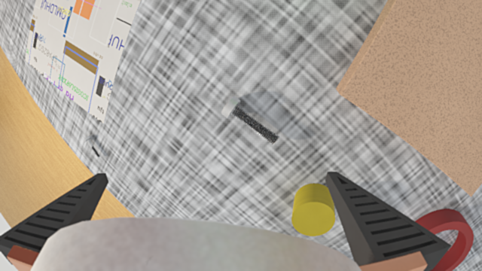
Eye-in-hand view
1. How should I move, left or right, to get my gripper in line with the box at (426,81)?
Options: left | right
right
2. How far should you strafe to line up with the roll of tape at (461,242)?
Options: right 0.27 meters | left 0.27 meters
right 0.27 meters
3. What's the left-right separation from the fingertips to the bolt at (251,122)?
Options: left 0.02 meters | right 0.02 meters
right 0.02 meters
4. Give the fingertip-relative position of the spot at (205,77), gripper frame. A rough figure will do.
left 0.02 meters, up 0.01 meters, forward 0.14 meters
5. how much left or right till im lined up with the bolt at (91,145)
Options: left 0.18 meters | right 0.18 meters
left 0.18 meters
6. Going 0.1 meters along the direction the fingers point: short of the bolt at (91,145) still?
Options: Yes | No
Yes
